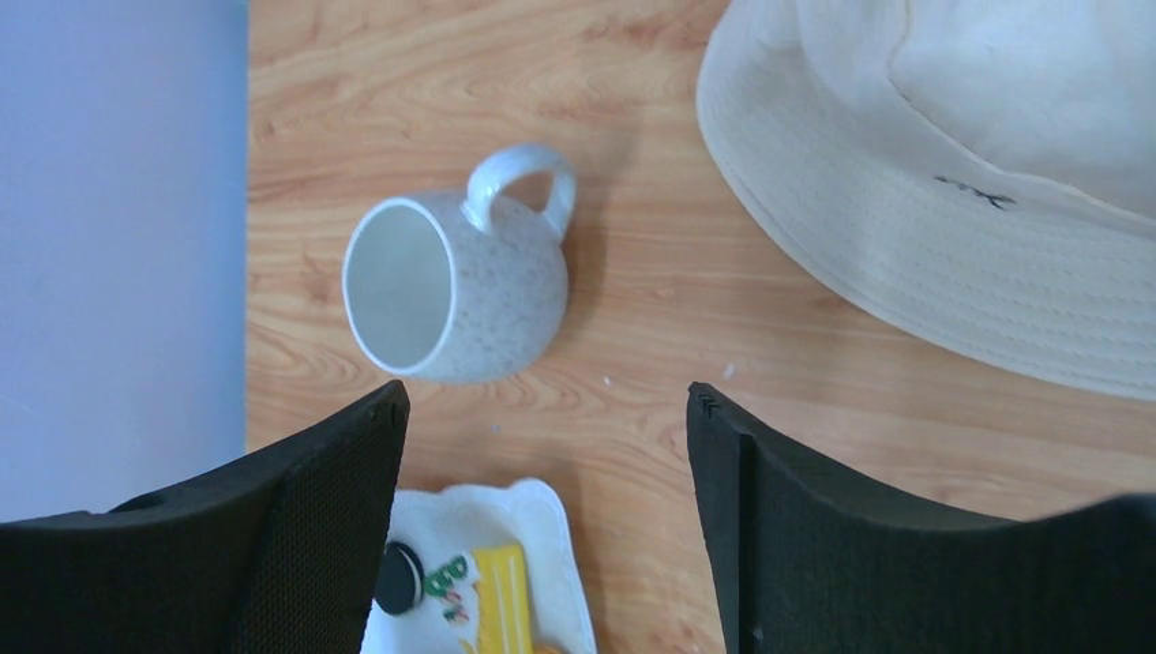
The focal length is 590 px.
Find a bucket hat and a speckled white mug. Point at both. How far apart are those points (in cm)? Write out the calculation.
Bucket hat: at (954, 205), depth ≈ 20.0 cm
Speckled white mug: at (457, 286), depth ≈ 23.9 cm
Difference in the image plane ≈ 18.0 cm
Depth difference = 23.9 − 20.0 = 3.9 cm
Total distance = √(difference in the image plane² + depth difference²) = √(18.0² + 3.9²) = 18.4 cm
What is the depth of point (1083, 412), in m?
0.196
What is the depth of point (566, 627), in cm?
30.8
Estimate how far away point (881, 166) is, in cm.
21.0
